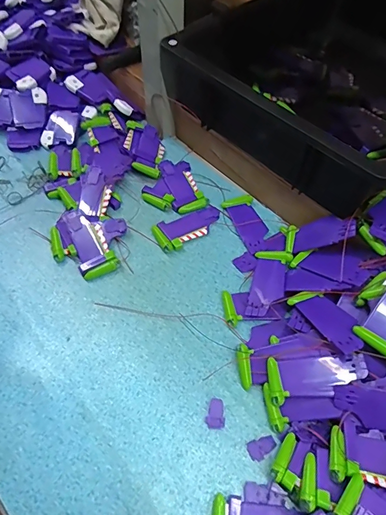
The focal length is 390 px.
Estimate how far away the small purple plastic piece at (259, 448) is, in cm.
35.6
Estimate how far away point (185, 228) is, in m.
0.485
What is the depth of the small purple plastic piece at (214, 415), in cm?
37.0
